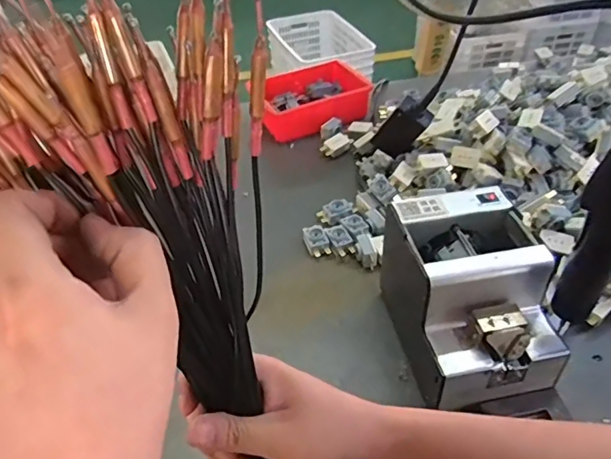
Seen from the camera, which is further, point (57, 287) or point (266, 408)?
point (266, 408)

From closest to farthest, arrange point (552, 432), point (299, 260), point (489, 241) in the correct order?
point (552, 432) < point (489, 241) < point (299, 260)

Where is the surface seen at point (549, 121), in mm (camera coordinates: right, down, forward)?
(343, -152, 717)

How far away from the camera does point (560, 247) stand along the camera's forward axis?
0.603 metres

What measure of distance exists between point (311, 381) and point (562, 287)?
0.252 metres

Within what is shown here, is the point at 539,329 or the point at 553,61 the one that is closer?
the point at 539,329

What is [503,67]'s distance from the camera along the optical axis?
97.8 centimetres

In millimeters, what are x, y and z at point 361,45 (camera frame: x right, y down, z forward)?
(245, -813, 2252)

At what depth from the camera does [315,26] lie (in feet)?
7.673

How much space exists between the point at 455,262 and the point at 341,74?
1.935ft

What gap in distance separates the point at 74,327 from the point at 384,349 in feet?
1.485

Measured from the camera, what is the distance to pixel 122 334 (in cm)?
18.3

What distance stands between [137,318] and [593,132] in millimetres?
687

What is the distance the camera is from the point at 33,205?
0.632 ft

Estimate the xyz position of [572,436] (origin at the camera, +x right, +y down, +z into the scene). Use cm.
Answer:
(17.0, 13.2, 32.5)

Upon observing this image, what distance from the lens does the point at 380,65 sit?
2.126 metres

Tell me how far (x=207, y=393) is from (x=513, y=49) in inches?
89.09

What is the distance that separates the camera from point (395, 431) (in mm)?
316

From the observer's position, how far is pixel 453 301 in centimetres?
49.5

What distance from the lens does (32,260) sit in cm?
17.5

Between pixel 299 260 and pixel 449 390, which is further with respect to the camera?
pixel 299 260

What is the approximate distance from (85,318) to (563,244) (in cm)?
57.3

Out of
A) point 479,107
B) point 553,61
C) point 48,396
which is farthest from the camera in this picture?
point 553,61
